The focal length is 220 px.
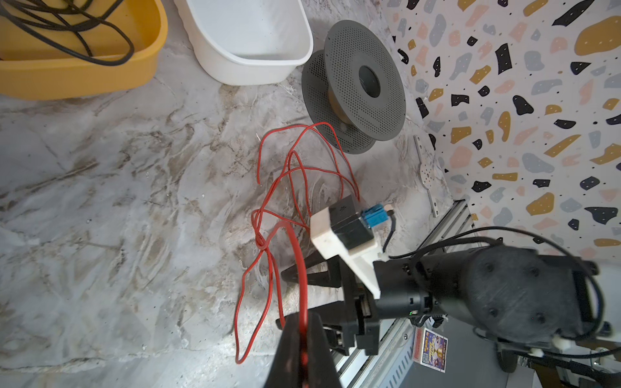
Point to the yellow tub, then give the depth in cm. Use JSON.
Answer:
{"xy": [77, 77], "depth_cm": 18.1}

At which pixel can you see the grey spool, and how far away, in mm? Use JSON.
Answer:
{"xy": [386, 107], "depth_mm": 387}

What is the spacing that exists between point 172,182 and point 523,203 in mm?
789

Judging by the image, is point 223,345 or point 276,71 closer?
point 223,345

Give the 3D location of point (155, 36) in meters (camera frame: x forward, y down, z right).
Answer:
(0.217, -0.156, -0.150)

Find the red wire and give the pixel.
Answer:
(305,279)

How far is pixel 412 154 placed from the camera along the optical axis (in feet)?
1.758

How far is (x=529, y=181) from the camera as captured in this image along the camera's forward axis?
21.43 inches

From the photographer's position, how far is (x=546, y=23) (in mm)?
440

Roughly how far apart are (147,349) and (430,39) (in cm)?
81.2

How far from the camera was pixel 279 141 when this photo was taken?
0.335 metres

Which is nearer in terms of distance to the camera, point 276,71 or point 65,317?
point 65,317

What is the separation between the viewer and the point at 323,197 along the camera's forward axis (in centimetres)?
36.5

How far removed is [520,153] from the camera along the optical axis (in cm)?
53.7

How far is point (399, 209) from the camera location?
1.553 feet

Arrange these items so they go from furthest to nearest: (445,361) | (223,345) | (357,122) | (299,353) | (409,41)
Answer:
(409,41) → (445,361) → (357,122) → (223,345) → (299,353)

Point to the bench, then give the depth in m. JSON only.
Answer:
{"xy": [117, 201], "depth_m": 0.220}

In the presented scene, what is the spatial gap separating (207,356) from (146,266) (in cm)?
11.3

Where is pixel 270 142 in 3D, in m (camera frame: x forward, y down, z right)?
(0.325, -0.087, -0.054)

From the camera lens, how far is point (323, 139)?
0.372 meters

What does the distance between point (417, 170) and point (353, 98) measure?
0.290 metres
